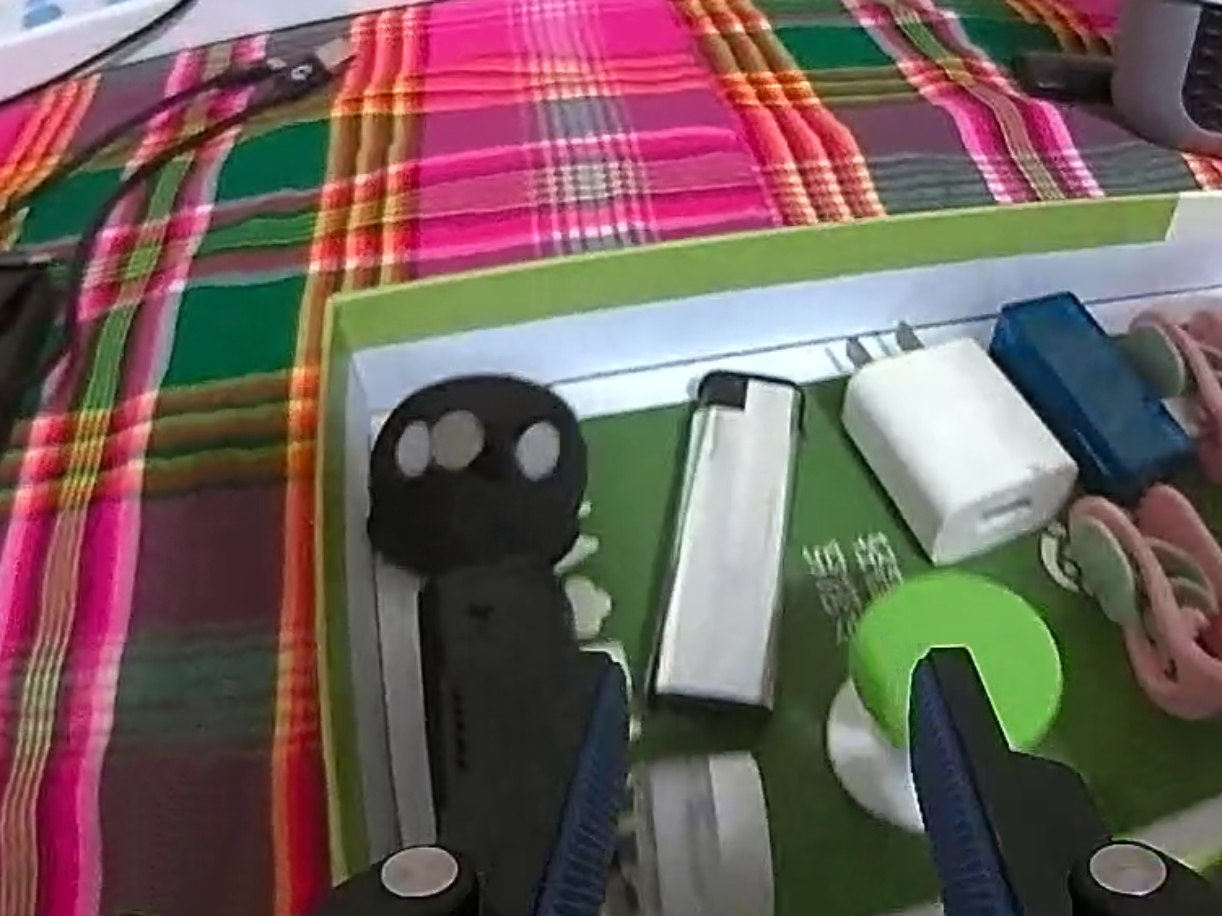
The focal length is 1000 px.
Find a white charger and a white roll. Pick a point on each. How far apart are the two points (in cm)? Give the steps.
White charger: pixel (959, 464), depth ≈ 18.7 cm
White roll: pixel (707, 846), depth ≈ 12.9 cm
Offset in the image plane ≈ 6.8 cm
Depth offset = 18.7 - 12.9 = 5.8 cm
Distance = sqrt(offset in the image plane^2 + depth offset^2) = sqrt(6.8^2 + 5.8^2) = 8.9 cm
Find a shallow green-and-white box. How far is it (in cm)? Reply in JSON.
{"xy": [763, 269], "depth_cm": 21.2}
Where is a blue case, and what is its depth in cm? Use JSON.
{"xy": [1089, 391], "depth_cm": 21.0}
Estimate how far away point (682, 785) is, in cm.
13.6
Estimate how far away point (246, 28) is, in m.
0.338
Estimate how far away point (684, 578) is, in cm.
17.8
